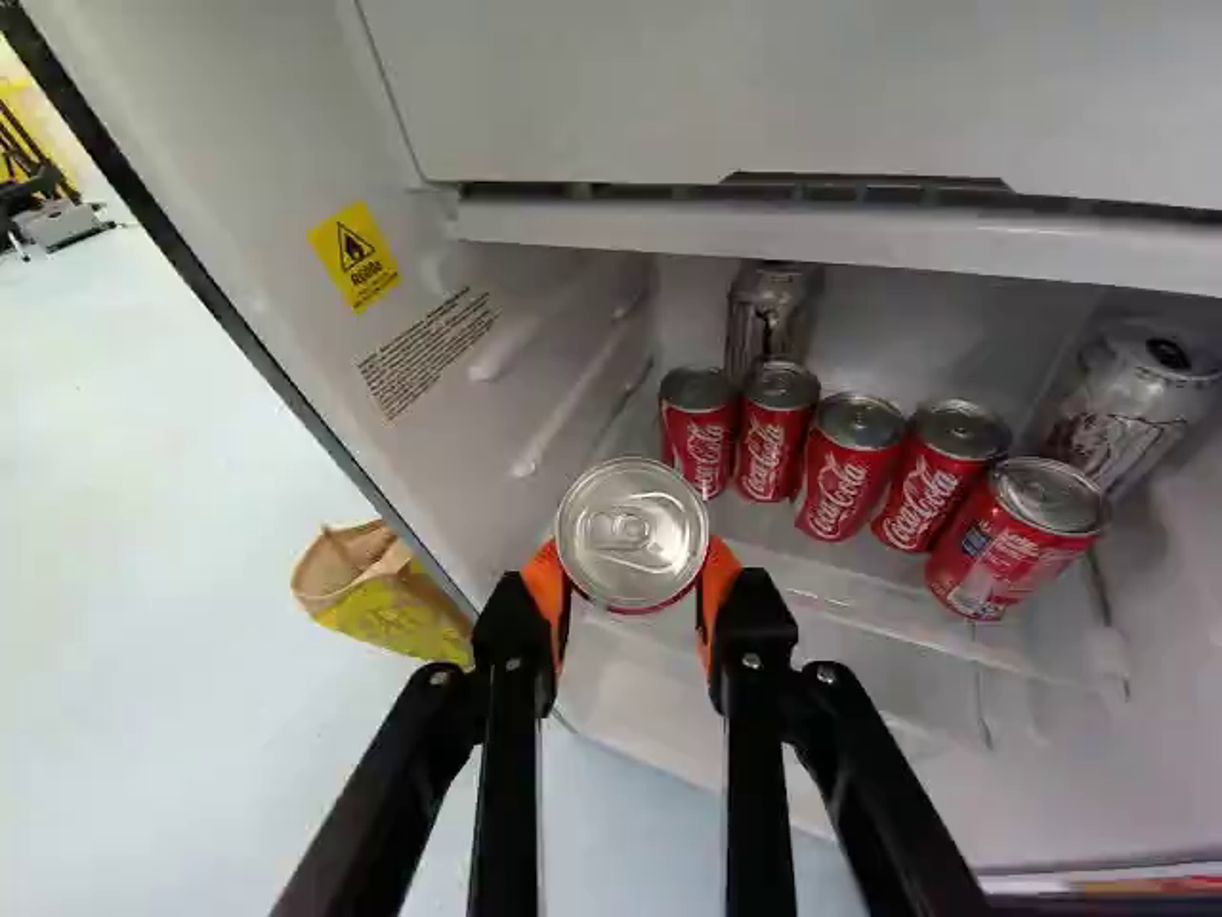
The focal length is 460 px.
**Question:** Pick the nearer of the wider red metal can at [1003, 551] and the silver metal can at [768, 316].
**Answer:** Of the wider red metal can at [1003, 551] and the silver metal can at [768, 316], the one in front from the camera's view is the wider red metal can.

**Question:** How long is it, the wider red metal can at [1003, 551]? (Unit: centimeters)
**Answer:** The physical length of the wider red metal can at [1003, 551] comes to roughly 11.1cm.

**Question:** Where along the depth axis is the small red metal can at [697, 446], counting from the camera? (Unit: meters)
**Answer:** Relative to the camera, the small red metal can at [697, 446] sits at a depth of 0.330m.

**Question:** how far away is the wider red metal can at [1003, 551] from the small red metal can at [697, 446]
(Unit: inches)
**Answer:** Measured in 3D, the distance from the small red metal can at [697, 446] to the wider red metal can at [1003, 551] is 7.4in.

